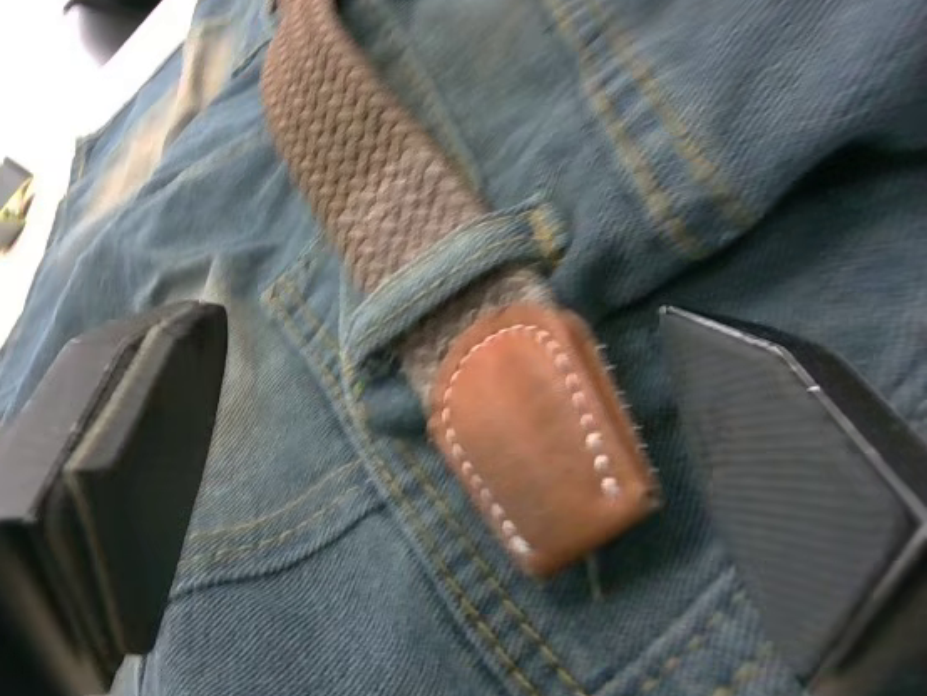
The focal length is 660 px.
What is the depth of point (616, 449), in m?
0.090
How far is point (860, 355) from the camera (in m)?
0.087
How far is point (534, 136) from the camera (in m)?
0.132
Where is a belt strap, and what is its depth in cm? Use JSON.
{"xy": [382, 186], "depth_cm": 13.7}
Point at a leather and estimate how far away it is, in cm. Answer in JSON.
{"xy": [531, 427], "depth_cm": 9.8}
